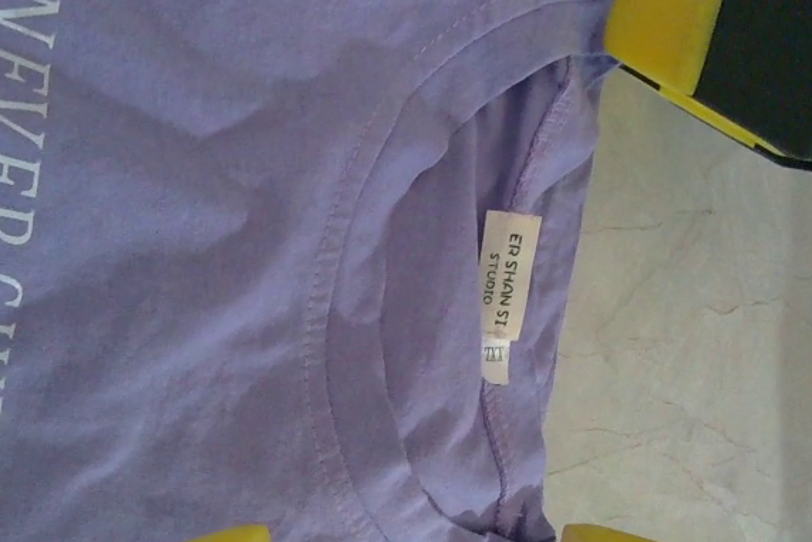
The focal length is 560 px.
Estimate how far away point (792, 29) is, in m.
0.13
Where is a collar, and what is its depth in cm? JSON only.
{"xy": [391, 427], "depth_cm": 18.0}
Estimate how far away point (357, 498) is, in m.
0.18
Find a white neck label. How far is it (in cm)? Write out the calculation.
Pixel: (508, 285)
Edge pixels: (486, 382), (514, 212)
Size in pixels = √((514 - 486)² + (382 - 212)²) = 172 px
Real size ≈ 5.7 cm
Distance = focal length · real size / size in pixels = 560 · 5.7 / 172 = 18.6 cm
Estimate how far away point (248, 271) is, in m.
0.16
